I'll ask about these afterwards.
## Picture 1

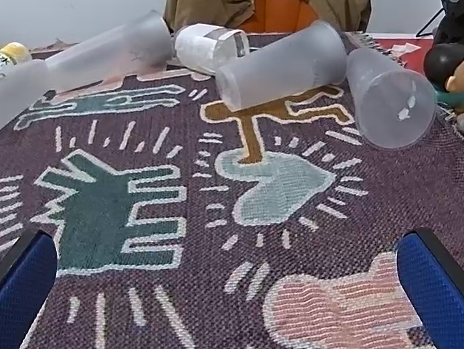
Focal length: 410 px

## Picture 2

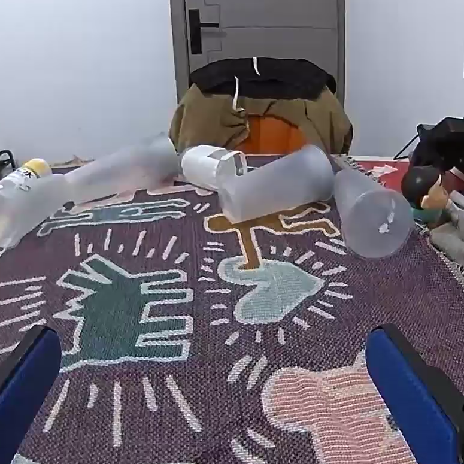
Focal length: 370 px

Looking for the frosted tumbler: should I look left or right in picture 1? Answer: Right
